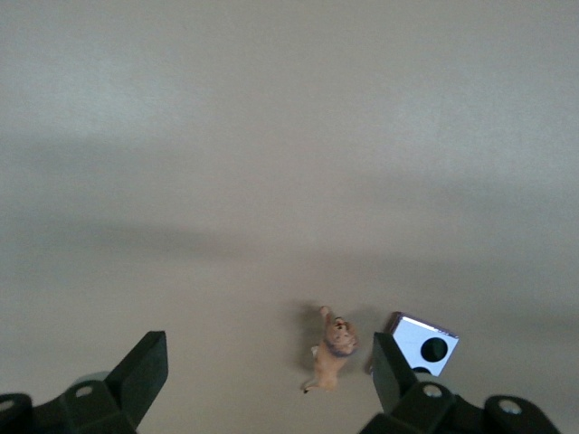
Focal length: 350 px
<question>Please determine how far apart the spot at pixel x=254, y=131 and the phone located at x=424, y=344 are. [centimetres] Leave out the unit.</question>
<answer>30</answer>
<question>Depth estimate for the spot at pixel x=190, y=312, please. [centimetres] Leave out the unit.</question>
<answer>39</answer>
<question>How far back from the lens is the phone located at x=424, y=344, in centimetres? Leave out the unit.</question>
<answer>39</answer>
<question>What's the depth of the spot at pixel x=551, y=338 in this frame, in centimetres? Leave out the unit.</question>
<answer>41</answer>
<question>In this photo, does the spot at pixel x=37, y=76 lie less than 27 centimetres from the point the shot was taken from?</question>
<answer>nope</answer>
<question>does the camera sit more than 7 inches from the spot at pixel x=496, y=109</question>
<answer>yep</answer>
